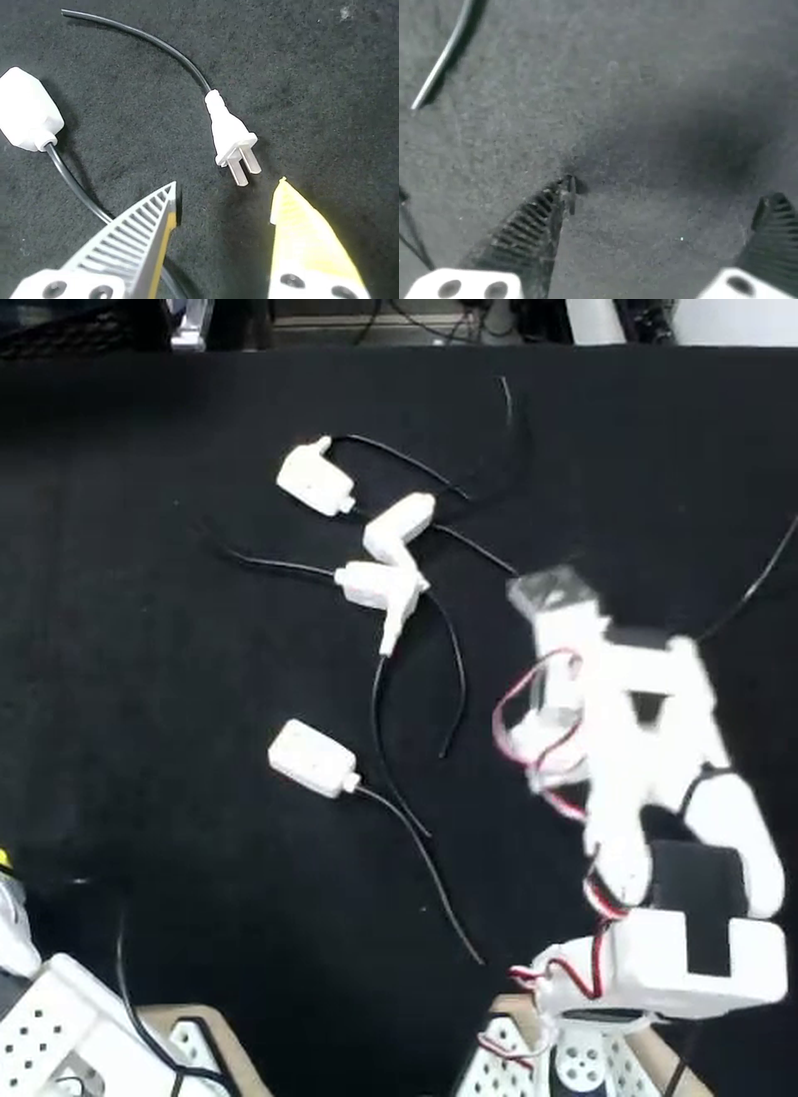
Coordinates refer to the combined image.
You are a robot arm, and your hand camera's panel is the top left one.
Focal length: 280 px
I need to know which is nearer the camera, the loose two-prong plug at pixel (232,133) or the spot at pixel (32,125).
The loose two-prong plug at pixel (232,133)
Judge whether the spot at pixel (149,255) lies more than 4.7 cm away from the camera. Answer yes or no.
Yes
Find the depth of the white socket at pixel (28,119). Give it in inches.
6.5 in
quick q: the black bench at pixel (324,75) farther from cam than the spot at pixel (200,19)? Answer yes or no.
No
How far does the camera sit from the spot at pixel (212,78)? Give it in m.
0.166 m
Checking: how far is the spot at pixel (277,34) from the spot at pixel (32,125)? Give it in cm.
15.1 cm
